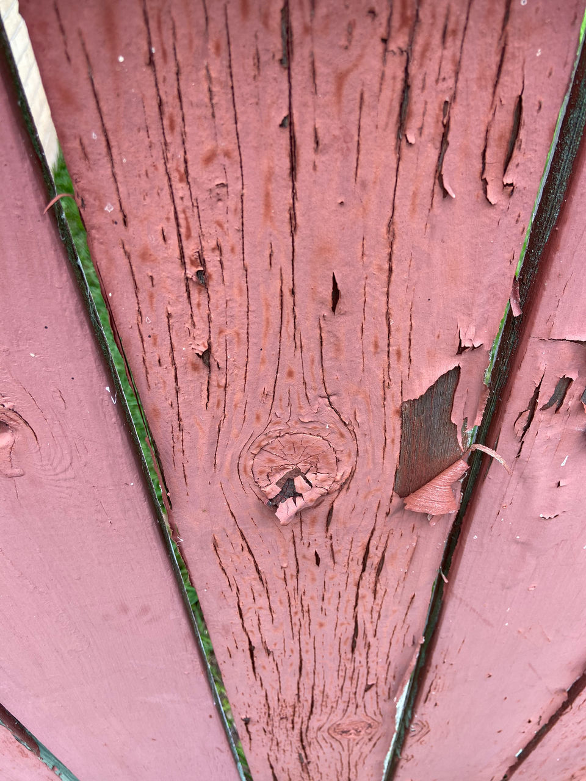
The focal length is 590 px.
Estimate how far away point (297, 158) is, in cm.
15.3
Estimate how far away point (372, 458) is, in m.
0.20
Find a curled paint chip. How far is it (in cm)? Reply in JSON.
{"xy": [442, 487], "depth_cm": 20.7}
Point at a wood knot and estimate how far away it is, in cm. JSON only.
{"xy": [300, 465], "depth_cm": 20.1}
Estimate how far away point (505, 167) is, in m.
0.16
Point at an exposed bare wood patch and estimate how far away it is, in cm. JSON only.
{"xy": [427, 435], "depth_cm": 19.9}
